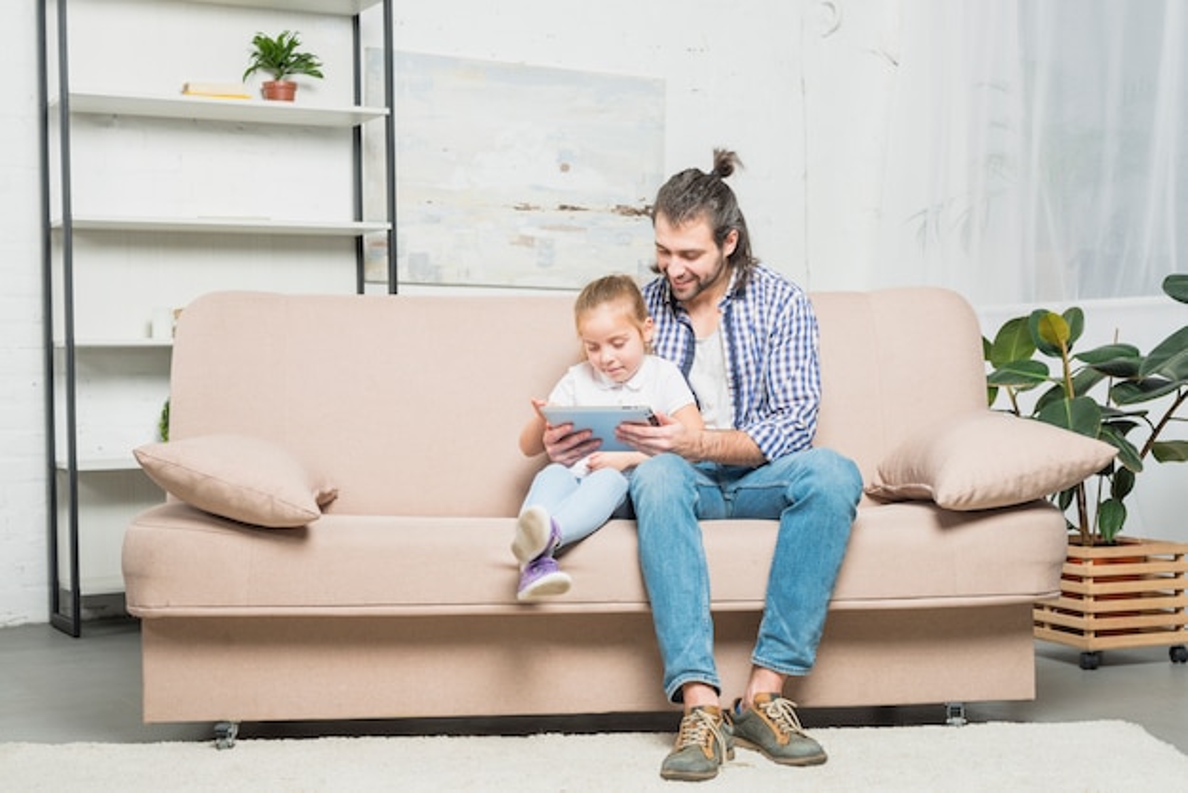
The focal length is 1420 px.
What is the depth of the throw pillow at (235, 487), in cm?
241.4
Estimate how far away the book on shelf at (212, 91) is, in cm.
415.6
